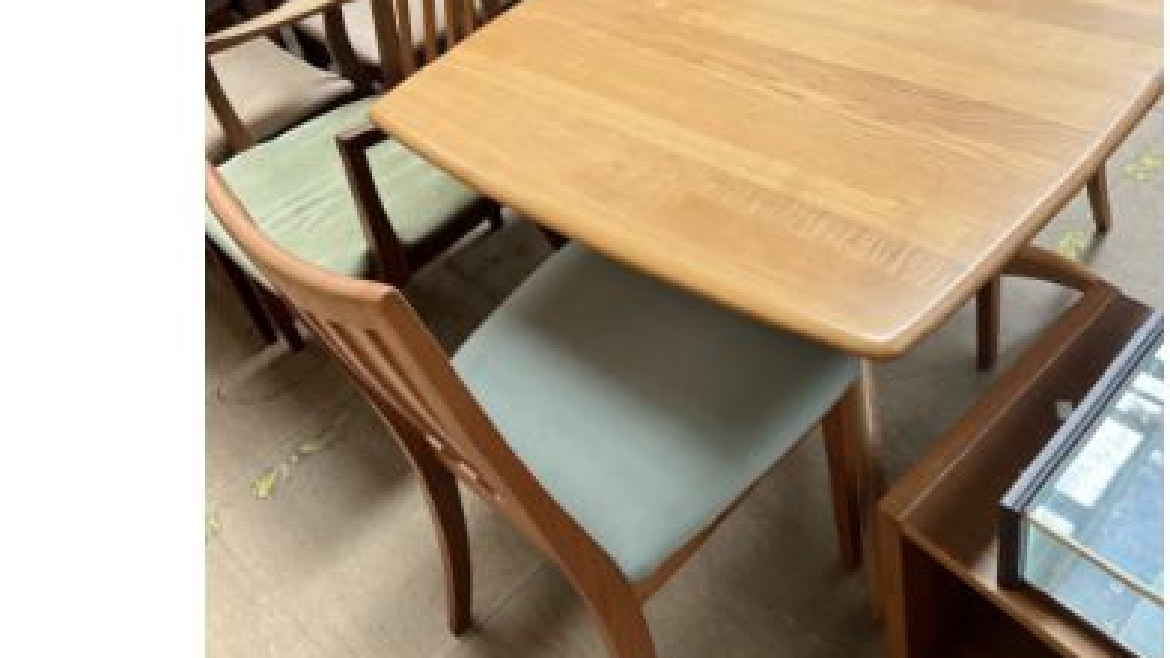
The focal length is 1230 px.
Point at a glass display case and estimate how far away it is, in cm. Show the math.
Position in the image: (1100, 507)
Edge pixels: (1088, 623), (1156, 314)
Apparent size = √((1156 − 1088)² + (623 − 314)²) = 316 px
Real size ≈ 29.7 cm
Distance from the camera = focal length × real size / apparent size = 1230 × 29.7 / 316 = 115.6 cm
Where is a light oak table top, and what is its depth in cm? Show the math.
Position in the image: (820, 84)
Edge pixels: (397, 138), (1159, 19)
Apparent size = √((1159 − 397)² + (138 − 19)²) = 771 px
Real size ≈ 89.0 cm
Distance from the camera = focal length × real size / apparent size = 1230 × 89.0 / 771 = 142.0 cm
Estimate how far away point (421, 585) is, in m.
1.755
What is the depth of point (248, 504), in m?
1.919
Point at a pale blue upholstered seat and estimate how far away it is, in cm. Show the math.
Position in the image: (641, 400)
Edge pixels: (459, 352), (799, 439)
Apparent size = √((799 − 459)² + (439 − 352)²) = 351 px
Real size ≈ 39.6 cm
Distance from the camera = focal length × real size / apparent size = 1230 × 39.6 / 351 = 138.8 cm
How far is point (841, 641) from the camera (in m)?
1.593
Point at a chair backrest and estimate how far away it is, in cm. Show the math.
Position in the image: (403, 376)
Edge pixels: (206, 180), (585, 555)
Apparent size = √((585 − 206)² + (555 − 180)²) = 533 px
Real size ≈ 46.8 cm
Distance from the camera = focal length × real size / apparent size = 1230 × 46.8 / 533 = 108.0 cm
